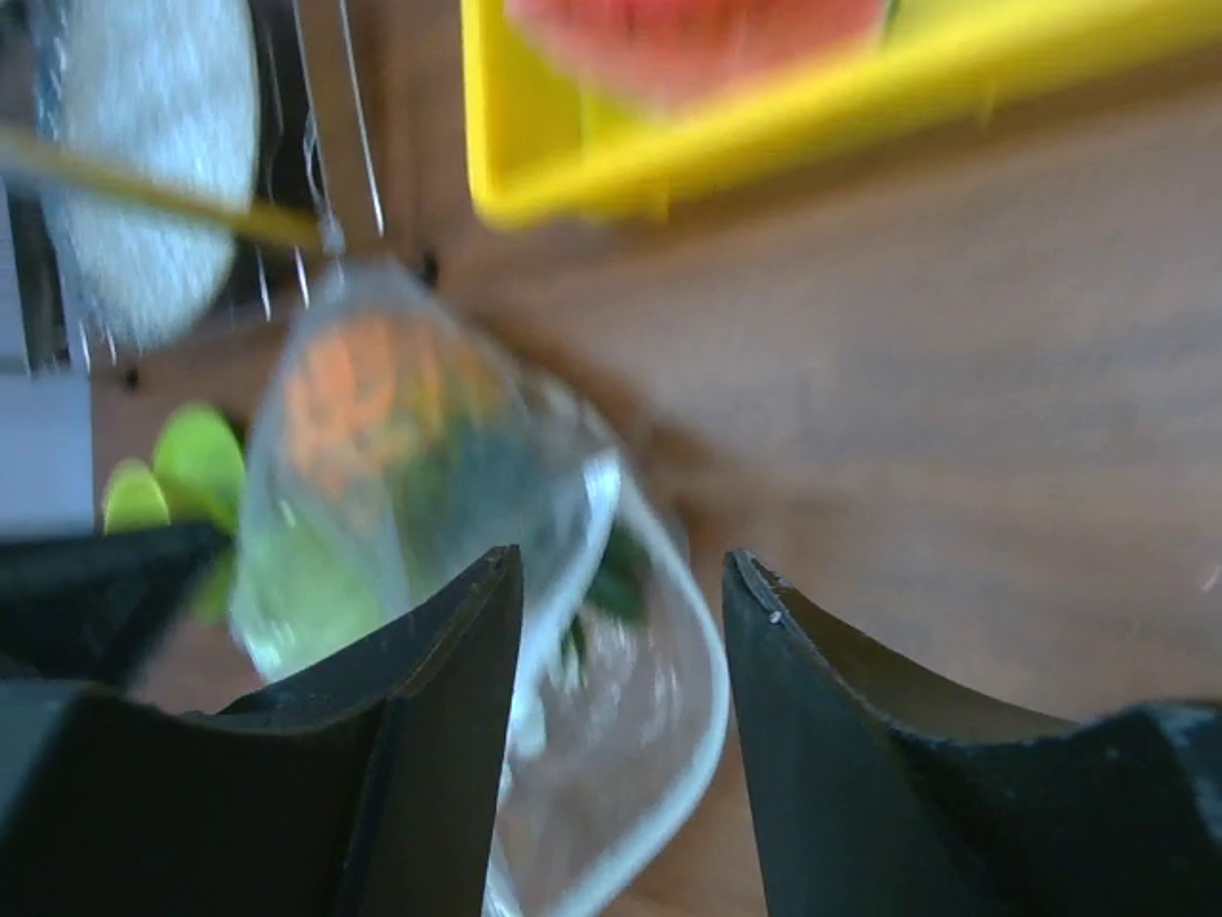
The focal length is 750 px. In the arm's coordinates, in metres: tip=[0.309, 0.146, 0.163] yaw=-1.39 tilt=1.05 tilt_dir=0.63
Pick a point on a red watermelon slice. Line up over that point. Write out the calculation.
Red watermelon slice: at (659, 52)
Spot straight below the gripper: (877, 528)
Offset right in the picture ≈ -0.058 m
Offset up in the picture ≈ 0.170 m
Picture right, in the arm's axes = (cos(yaw), sin(yaw)) = (cos(-1.39), sin(-1.39)) = (0.180, -0.984)
Picture up, in the arm's axes = (-sin(yaw), cos(yaw)) = (0.984, 0.180)
Move = offset right × picture right + offset up × picture up = -0.058 × (0.180, -0.984) + 0.170 × (0.984, 0.180) = (0.157, 0.088) m
Target = tip + move = (0.309, 0.146) + (0.157, 0.088) = (0.466, 0.234) m
Length of the move = √(0.157² + 0.088²) = 0.180 m
Lined up before moving (within 0.02 m)? 0.180 ≥ 0.02, so no
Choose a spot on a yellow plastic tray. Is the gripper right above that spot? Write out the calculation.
Yellow plastic tray: at (951, 56)
Spot straight below the gripper: (877, 528)
Offset right in the picture ≈ 0.042 m
Offset up in the picture ≈ 0.130 m
Picture right, in the arm's axes = (cos(yaw), sin(yaw)) = (cos(-1.39), sin(-1.39)) = (0.180, -0.984)
Picture up, in the arm's axes = (-sin(yaw), cos(yaw)) = (0.984, 0.180)
Move = offset right × picture right + offset up × picture up = 0.042 × (0.180, -0.984) + 0.130 × (0.984, 0.180) = (0.135, -0.018) m
Target = tip + move = (0.309, 0.146) + (0.135, -0.018) = (0.444, 0.128) m
Length of the move = √(0.135² + (-0.018)²) = 0.136 m
Lined up (within 0.02 m)? 0.136 ≥ 0.02, so no
